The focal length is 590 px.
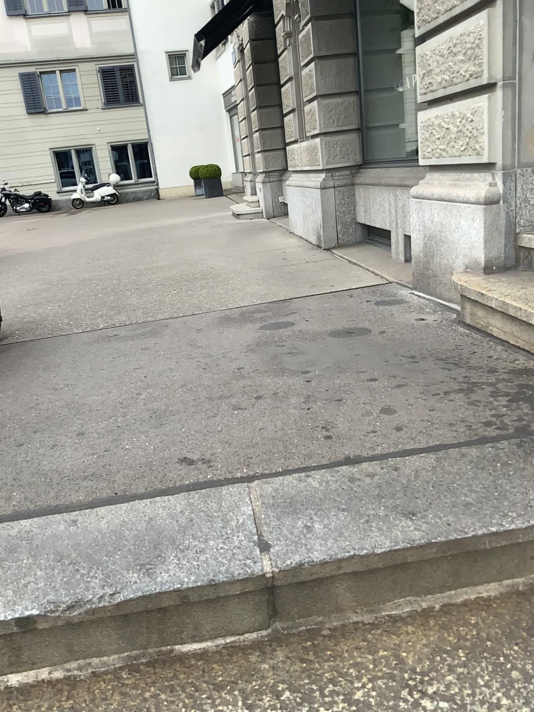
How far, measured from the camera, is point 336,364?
2307mm

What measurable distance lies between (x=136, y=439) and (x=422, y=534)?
944 mm

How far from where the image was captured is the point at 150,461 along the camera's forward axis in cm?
163

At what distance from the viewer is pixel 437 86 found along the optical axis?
292 cm

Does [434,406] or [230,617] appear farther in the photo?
[434,406]

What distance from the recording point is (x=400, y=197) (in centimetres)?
418

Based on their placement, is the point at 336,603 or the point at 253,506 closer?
the point at 336,603

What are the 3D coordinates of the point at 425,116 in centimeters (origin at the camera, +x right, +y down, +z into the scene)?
(84, -121, 310)

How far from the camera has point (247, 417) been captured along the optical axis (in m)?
1.88

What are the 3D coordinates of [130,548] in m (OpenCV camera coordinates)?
(-0.28, 0.42, 1.24)

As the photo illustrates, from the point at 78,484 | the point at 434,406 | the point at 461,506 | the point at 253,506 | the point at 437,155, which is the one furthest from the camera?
the point at 437,155

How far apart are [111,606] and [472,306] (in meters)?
2.00

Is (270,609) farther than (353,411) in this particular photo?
No

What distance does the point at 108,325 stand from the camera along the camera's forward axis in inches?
146

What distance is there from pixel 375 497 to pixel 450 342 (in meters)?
1.25

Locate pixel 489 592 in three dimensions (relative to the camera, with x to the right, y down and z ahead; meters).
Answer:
(0.47, 0.51, 1.23)

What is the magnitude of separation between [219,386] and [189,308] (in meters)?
1.74

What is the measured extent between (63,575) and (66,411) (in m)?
1.03

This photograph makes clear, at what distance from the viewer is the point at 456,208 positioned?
112 inches

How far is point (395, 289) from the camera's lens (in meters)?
3.69

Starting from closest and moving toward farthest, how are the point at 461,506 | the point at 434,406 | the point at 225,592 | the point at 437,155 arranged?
the point at 225,592, the point at 461,506, the point at 434,406, the point at 437,155

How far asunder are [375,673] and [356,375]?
118cm

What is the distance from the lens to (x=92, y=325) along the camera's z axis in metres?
3.79
